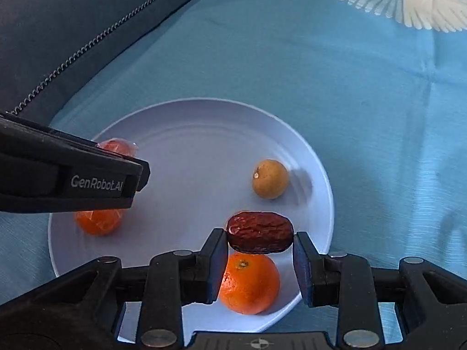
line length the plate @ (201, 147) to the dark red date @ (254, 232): 15 cm
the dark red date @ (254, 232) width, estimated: 2 cm
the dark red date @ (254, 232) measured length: 3 cm
